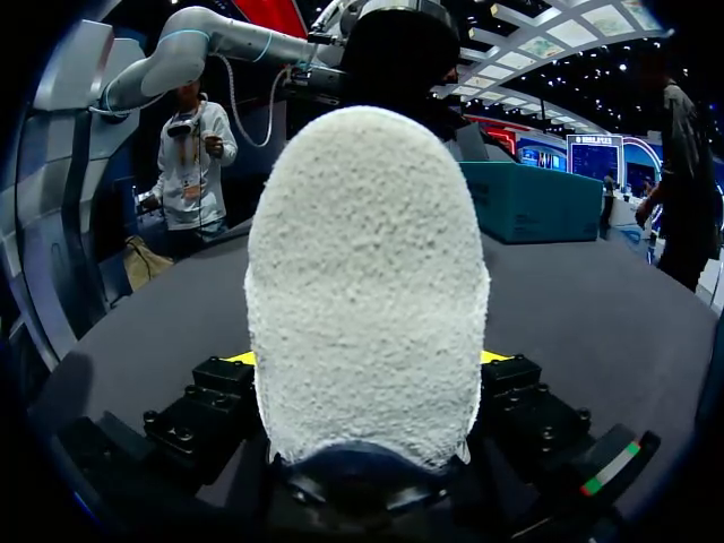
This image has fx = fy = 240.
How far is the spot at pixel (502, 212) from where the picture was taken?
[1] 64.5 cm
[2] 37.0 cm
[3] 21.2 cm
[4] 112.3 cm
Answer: 2
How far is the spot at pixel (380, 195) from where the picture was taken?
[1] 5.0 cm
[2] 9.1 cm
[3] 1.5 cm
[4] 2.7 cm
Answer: 1
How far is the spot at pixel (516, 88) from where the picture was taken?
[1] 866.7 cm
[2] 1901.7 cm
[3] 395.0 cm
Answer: 3
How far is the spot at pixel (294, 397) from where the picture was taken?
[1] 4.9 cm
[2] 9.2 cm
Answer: 1
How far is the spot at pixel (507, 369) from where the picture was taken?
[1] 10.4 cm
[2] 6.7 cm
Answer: 2
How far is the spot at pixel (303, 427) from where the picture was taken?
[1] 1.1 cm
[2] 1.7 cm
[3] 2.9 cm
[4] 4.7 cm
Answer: 4
